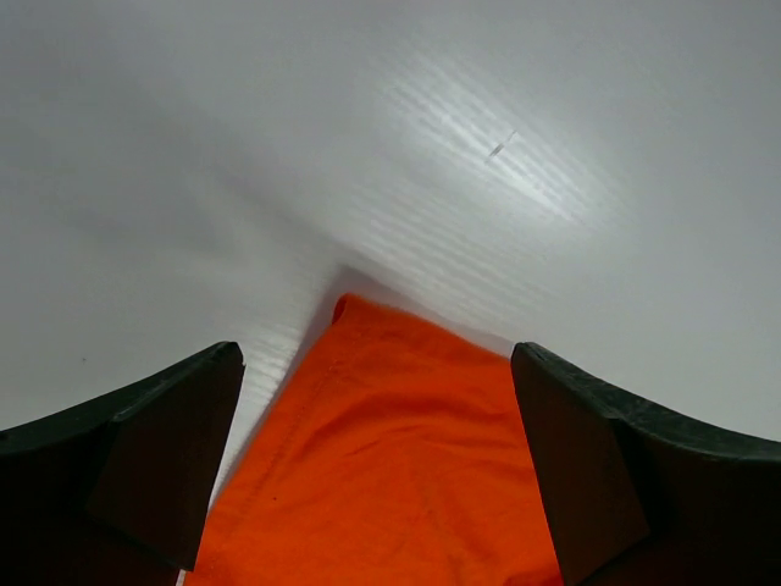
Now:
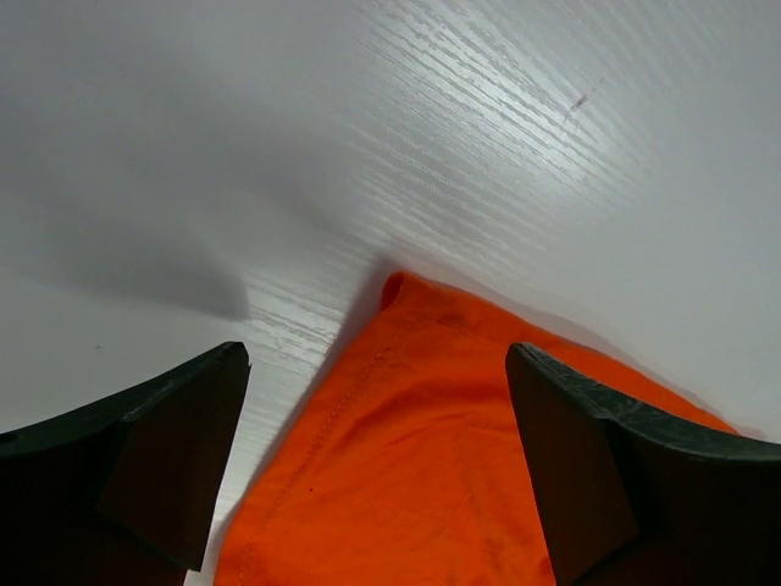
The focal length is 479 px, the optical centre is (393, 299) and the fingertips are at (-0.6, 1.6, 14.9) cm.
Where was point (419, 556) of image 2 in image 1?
[382, 570]
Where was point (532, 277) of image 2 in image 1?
[466, 299]
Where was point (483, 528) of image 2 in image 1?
[443, 542]
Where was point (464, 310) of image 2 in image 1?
[405, 328]
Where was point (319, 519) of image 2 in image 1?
[283, 529]
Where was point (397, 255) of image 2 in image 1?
[345, 278]
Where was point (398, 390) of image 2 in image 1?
[351, 402]
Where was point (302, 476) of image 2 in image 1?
[265, 485]
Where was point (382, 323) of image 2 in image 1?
[331, 339]
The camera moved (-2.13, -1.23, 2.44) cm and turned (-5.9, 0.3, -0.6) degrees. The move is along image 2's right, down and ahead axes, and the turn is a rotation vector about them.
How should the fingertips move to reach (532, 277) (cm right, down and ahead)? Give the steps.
Match in image 1: (466, 299)
Lens distortion: small
With the camera's turn undone = (466, 299) rotated by (5.9, -0.3, 0.6) degrees = (464, 250)
Disparity in x = 464 - 532 = -68 px
Pixels from centre = 464 - 393 = 71 px
Depth = (focal length * move right - pixels from centre * move ahead) / disparity = (479 * (-2.13) - 71 * 2.44) / (-68) = (-1020.27 - 173.24) / (-68) = -1193.51 / (-68) = 17.6 cm
Right of the camera = (x - centre x) * depth / focal length = (532 - 393) * 17.6 / 479 = 5.1 cm
Down from the camera = (y - centre y) * depth / focal length = (277 - 299) * 17.6 / 479 = -0.8 cm
From the fingertips = (right, down, depth) - fingertips = (5.1, -0.8, 17.6) - (-0.6, 1.6, 14.9) = (5.7, -2.4, 2.7) cm
Between the fingers? no
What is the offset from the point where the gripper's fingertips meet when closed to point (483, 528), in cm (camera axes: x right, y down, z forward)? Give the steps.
Match in image 1: (443, 542)
Lens distortion: small
With the camera's turn undone = (443, 542) rotated by (5.9, -0.3, 0.6) degrees = (436, 483)
Disparity in x = 436 - 483 = -47 px
Pixels from centre = 436 - 393 = 43 px
Depth = (focal length * move right - pixels from centre * move ahead) / disparity = (479 * (-2.13) - 43 * 2.44) / (-47) = (-1020.27 - 104.92) / (-47) = -1125.19 / (-47) = 23.9 cm
Right of the camera = (x - centre x) * depth / focal length = (483 - 393) * 23.9 / 479 = 4.5 cm
Down from the camera = (y - centre y) * depth / focal length = (528 - 299) * 23.9 / 479 = 11.4 cm
From the fingertips = (right, down, depth) - fingertips = (4.5, 11.4, 23.9) - (-0.6, 1.6, 14.9) = (5.1, 9.8, 9.0) cm
Between the fingers? no
